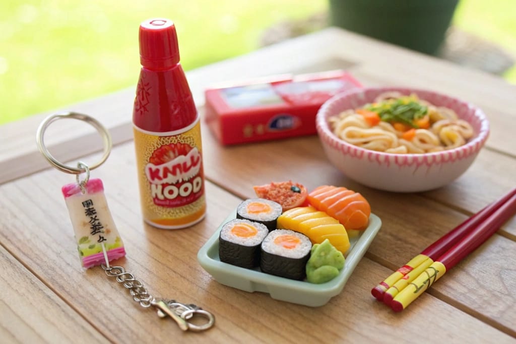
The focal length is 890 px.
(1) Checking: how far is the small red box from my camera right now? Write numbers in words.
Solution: forty centimetres
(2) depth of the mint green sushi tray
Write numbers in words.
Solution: twenty-nine centimetres
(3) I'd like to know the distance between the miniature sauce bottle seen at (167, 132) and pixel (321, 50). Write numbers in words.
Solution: twenty centimetres
